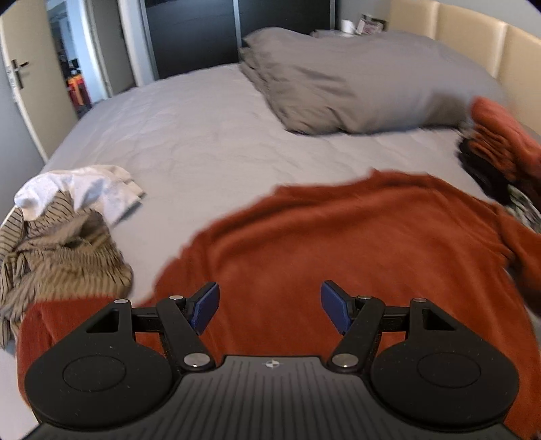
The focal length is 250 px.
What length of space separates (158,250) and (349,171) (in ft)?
1.23

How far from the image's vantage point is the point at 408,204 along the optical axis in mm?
386

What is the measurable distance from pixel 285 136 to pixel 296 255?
13.78 inches

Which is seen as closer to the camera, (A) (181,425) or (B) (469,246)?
(A) (181,425)

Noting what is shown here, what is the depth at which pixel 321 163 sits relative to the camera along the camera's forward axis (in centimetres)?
49.5

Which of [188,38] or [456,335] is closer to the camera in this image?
[456,335]

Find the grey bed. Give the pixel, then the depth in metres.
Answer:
[203, 135], 0.595 metres

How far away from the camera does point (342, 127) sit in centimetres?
56.9

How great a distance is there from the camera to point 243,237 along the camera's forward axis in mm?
343

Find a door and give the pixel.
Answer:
[20,85]

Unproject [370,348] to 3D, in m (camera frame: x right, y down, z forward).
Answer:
(0.029, 0.036, 0.066)

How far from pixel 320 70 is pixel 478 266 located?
0.63 m

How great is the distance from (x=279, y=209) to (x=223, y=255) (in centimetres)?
10.6

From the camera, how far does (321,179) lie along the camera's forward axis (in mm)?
459

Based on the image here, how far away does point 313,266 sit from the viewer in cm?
31.6

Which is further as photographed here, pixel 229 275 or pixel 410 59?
pixel 410 59

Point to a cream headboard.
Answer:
[473, 37]

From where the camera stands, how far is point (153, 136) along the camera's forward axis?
2.032 ft

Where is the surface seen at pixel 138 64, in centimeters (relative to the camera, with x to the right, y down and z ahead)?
(-108.9, -132.3, 153.0)

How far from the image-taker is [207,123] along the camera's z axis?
0.64m
